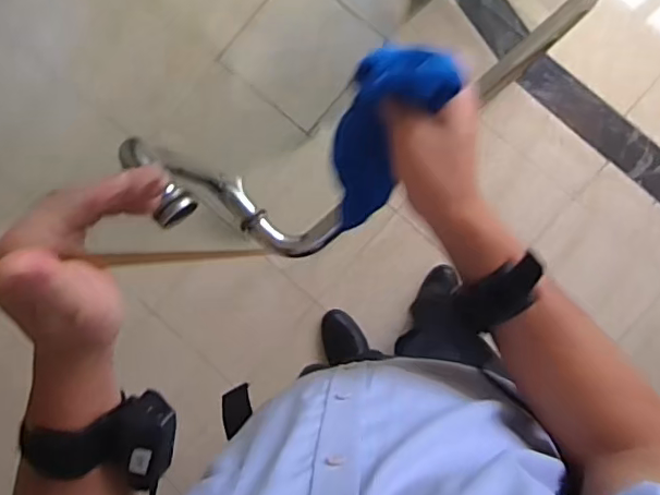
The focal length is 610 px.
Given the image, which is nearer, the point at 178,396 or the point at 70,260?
the point at 70,260

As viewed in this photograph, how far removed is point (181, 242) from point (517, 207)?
2.563 feet

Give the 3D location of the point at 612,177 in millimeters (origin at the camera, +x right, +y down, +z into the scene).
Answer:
(646, -161, 1395)

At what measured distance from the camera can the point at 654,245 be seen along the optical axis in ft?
4.59

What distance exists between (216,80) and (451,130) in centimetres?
117.5

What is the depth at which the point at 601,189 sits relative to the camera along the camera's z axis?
4.615 feet

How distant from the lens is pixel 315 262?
1.48 meters

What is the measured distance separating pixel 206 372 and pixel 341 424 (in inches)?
47.50

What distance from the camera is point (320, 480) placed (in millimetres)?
344

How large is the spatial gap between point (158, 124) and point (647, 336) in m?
1.28

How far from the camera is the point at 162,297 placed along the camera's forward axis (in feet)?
5.15

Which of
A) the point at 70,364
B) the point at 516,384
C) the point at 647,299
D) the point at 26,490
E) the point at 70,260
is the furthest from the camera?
the point at 647,299

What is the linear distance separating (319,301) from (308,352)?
128mm

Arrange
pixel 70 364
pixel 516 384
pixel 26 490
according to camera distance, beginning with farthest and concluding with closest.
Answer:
pixel 516 384 → pixel 26 490 → pixel 70 364

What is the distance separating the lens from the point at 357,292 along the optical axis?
1484 mm

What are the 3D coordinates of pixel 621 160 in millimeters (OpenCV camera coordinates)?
(664, -197, 1390)

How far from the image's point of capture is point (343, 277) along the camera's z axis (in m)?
1.48

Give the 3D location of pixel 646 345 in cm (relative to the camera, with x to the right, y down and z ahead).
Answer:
(75.1, 23.1, 144.8)

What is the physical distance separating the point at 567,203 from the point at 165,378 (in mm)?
1090

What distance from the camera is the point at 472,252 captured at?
0.46 metres

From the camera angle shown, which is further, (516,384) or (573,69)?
(573,69)

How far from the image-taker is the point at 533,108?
4.588ft

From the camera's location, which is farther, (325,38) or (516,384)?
(325,38)
